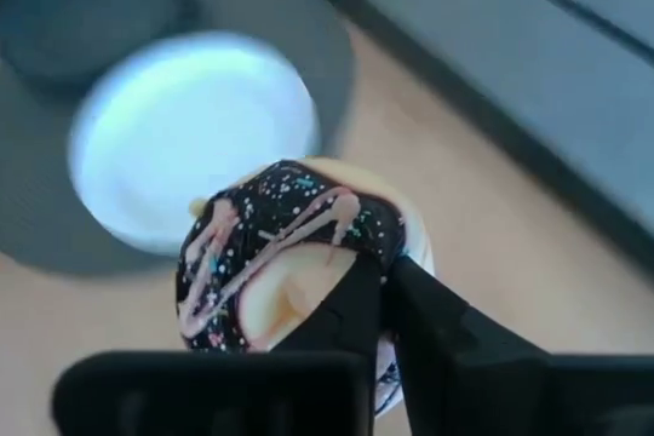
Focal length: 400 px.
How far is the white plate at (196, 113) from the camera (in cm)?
32.8
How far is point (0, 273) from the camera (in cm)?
30.5
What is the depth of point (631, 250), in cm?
27.5
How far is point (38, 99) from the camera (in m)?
0.375
